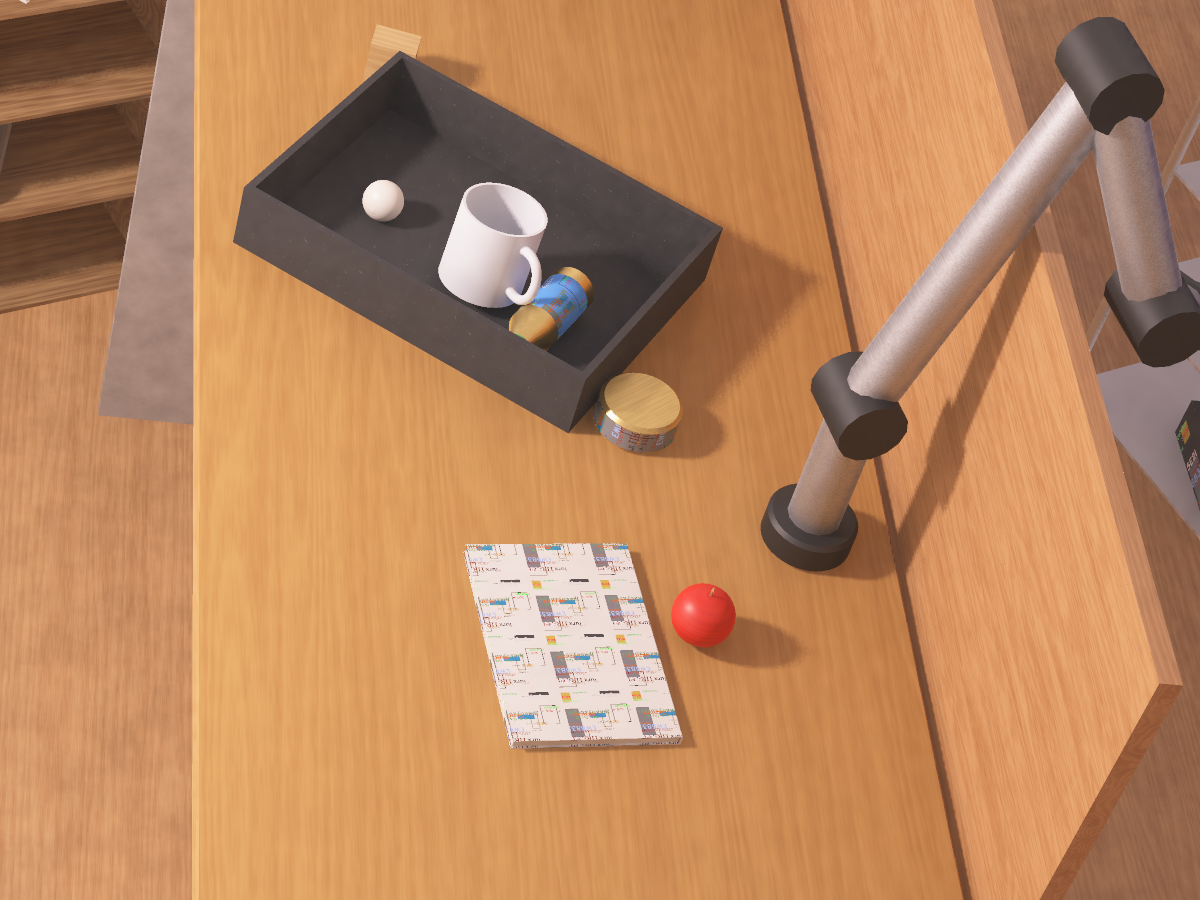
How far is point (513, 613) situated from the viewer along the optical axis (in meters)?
2.890

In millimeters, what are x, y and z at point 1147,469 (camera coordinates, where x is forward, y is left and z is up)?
(4598, -805, -29)

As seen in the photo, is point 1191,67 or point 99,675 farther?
point 1191,67

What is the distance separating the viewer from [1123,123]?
269.0 centimetres

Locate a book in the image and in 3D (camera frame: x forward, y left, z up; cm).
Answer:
(570, 646), at (287.8, 2.7, -18.1)

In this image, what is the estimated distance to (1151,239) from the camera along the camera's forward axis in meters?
2.736

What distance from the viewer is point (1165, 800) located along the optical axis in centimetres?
415.4

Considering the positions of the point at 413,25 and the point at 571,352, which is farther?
the point at 413,25

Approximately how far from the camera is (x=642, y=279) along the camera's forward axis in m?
3.269

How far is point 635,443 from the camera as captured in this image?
307.7 centimetres

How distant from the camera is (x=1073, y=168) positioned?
273.5 centimetres

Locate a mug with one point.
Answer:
[494,247]

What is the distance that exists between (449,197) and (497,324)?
0.274 m

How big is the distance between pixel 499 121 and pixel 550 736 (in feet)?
2.585

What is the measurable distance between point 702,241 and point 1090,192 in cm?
195.4

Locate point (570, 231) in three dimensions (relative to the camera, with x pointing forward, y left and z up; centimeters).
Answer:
(329.6, 3.1, 23.0)

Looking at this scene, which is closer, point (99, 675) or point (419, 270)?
point (419, 270)

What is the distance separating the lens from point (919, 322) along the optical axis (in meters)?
2.841

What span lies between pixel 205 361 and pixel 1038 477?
2.724 ft
